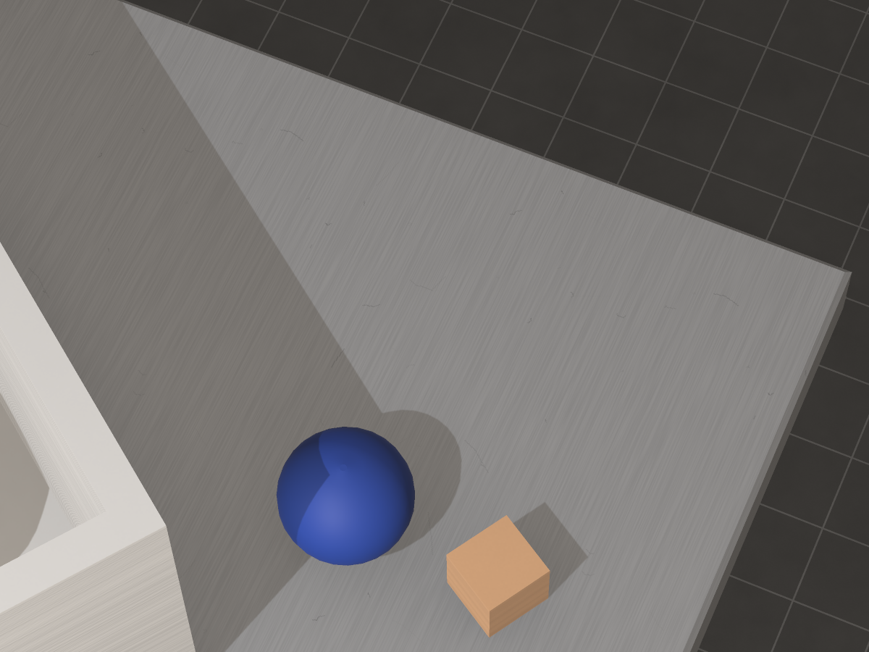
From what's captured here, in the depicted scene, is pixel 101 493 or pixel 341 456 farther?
pixel 341 456

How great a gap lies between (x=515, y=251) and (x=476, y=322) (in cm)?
2.9

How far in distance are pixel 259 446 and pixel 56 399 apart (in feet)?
0.44

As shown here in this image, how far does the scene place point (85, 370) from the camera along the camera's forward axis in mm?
973

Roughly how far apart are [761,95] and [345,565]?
1.22 meters

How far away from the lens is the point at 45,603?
0.82 metres

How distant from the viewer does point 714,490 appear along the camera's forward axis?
95.1cm

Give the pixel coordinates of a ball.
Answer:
(345, 495)

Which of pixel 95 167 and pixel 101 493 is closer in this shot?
pixel 101 493

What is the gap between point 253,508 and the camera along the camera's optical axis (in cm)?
95.0

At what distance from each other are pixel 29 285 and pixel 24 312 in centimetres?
14.1

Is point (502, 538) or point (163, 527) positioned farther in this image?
point (502, 538)

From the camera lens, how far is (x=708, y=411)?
96.4cm

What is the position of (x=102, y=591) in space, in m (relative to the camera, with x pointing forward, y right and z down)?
(0.831, -0.092, 0.073)

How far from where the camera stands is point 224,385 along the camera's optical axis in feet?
3.18

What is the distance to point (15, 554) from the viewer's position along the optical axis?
941mm

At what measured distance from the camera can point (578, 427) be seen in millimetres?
962

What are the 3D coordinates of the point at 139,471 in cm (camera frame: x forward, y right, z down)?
(95.7, -9.4, 4.6)
